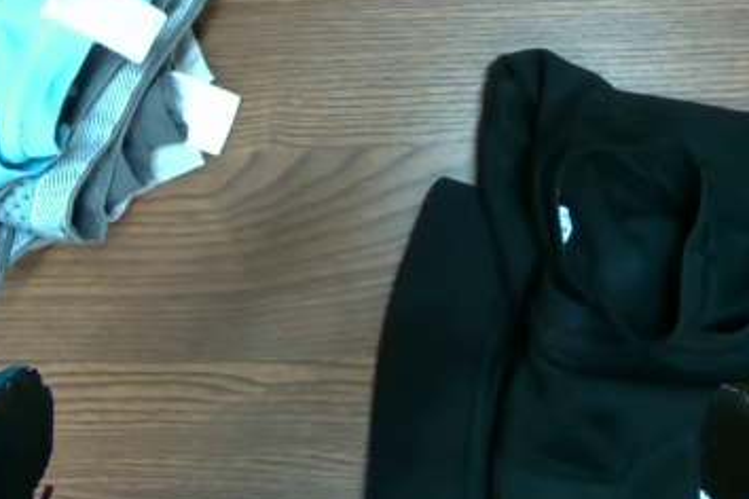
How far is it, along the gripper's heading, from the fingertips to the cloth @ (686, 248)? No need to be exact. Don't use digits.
twenty-three centimetres
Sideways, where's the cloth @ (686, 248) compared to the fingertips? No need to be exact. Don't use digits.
sixteen centimetres to the right
